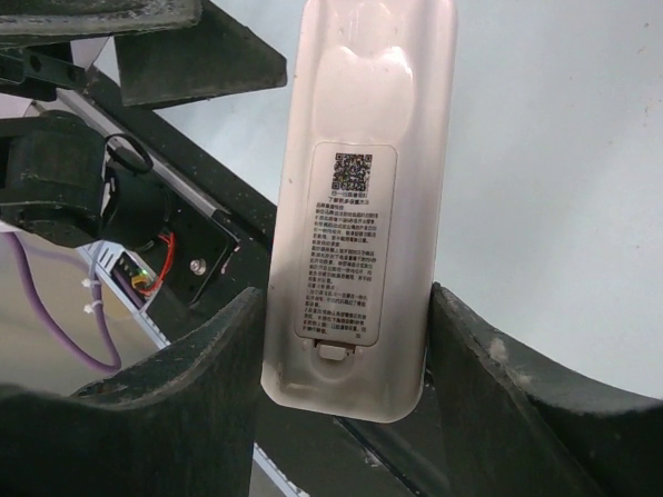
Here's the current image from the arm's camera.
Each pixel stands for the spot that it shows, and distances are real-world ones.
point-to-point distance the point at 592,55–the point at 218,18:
0.24 metres
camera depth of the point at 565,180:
0.29 metres
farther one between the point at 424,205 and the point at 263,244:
the point at 263,244
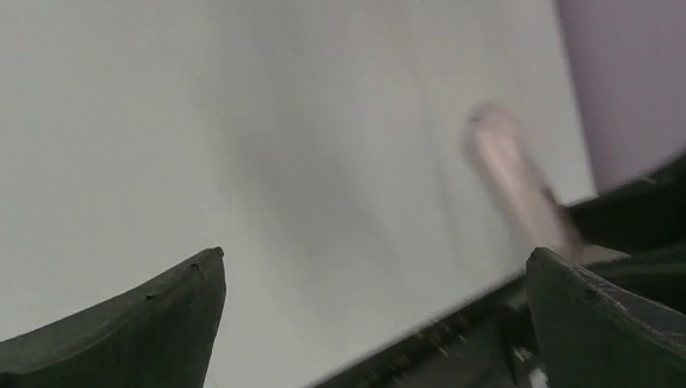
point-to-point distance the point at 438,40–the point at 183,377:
0.49 metres
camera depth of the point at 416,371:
0.44 metres
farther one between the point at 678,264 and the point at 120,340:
the point at 678,264
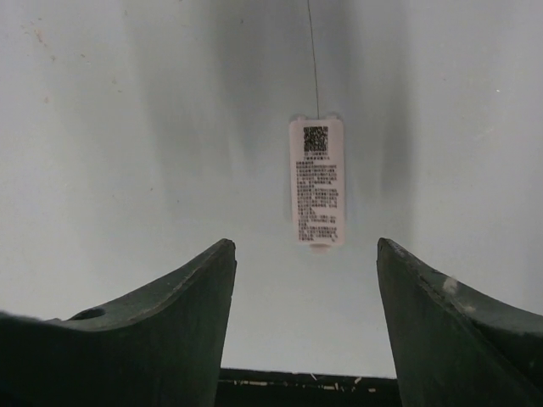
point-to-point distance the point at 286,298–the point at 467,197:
0.10 metres
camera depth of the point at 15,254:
0.23 metres
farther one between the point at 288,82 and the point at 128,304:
the point at 288,82
